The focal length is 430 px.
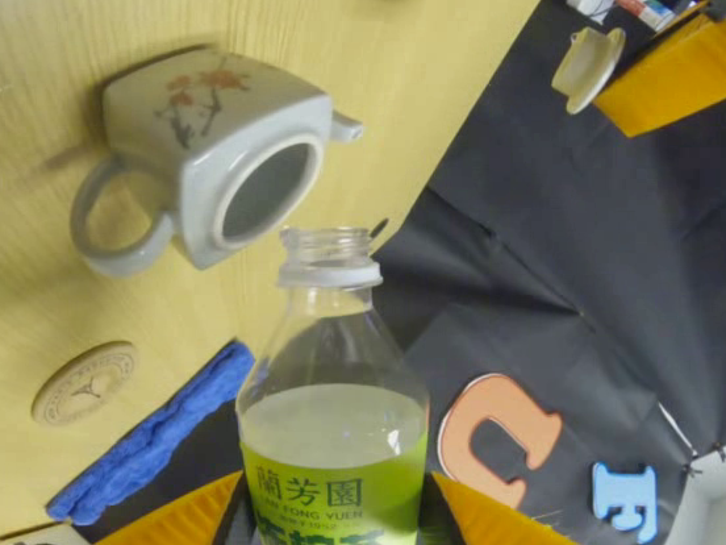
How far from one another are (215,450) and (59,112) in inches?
24.48

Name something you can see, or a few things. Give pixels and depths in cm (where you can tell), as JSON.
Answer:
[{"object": "open teapot", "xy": [211, 161], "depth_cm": 10.1}, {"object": "water bottle", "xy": [330, 442]}, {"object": "lid", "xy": [587, 65]}]

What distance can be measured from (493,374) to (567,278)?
46.1cm

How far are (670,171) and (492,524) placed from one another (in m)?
1.170

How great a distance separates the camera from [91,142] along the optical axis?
4.92 inches

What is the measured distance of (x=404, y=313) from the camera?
0.880 meters

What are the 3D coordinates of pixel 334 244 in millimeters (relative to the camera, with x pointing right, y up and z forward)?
(-8, 9, 118)

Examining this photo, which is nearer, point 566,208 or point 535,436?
point 535,436

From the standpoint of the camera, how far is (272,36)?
0.527ft

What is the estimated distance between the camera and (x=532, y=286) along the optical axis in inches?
45.18

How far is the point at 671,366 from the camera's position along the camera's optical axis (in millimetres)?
1087

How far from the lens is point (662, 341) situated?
3.501 ft

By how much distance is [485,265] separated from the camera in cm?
111.2

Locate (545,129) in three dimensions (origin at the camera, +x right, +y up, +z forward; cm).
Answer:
(46.6, 41.8, 95.3)

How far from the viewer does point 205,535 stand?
0.279 feet

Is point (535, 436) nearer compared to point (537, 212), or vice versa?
point (535, 436)

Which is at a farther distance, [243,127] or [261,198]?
[261,198]

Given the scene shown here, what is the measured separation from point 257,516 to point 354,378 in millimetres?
65
